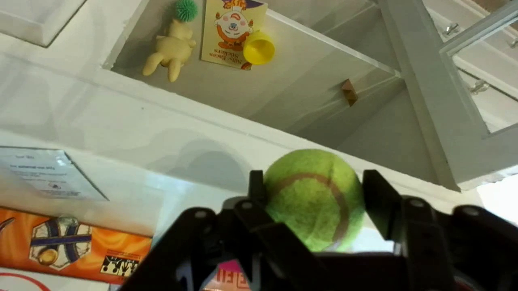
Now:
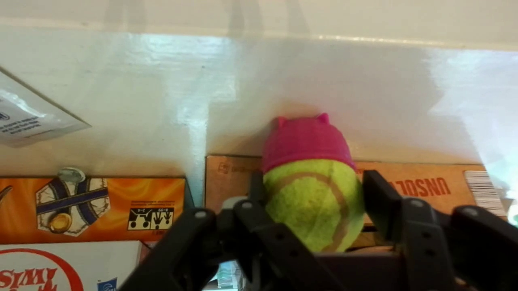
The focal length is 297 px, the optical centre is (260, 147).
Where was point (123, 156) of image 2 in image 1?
[116, 217]
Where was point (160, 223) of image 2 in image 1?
[126, 271]
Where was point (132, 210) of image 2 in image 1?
[106, 257]
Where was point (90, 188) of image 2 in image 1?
[78, 232]
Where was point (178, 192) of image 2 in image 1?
[144, 248]
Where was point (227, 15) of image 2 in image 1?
[225, 176]
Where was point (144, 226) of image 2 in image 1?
[113, 271]
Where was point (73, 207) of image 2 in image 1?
[61, 246]
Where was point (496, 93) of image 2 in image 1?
[359, 240]
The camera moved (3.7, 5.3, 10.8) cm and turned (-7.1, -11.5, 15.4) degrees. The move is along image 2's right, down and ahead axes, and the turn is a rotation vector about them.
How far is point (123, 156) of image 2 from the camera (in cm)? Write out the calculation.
In image 1: (116, 217)
Lens distortion: small
Without the rotation = (116, 217) rotated by (7.1, 11.5, -15.4) degrees = (202, 201)
Disparity in x = 202 - 123 = 79 px
Pixels from centre = 202 - 260 = -58 px
Depth = (focal length × move right - pixels from centre × move ahead) / disparity = (297 × 3.7 - (-58) × 10.8) / 79 = (1098.9 - (-626.4)) / 79 = 1725.3 / 79 = 21.8 cm
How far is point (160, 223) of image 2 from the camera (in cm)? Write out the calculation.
In image 1: (126, 271)
Lens distortion: small
Without the rotation = (126, 271) rotated by (7.1, 11.5, -15.4) degrees = (225, 245)
Disparity in x = 225 - 160 = 65 px
Pixels from centre = 225 - 260 = -35 px
Depth = (focal length × move right - pixels from centre × move ahead) / disparity = (297 × 3.7 - (-35) × 10.8) / 65 = (1098.9 - (-378)) / 65 = 1476.9 / 65 = 22.7 cm
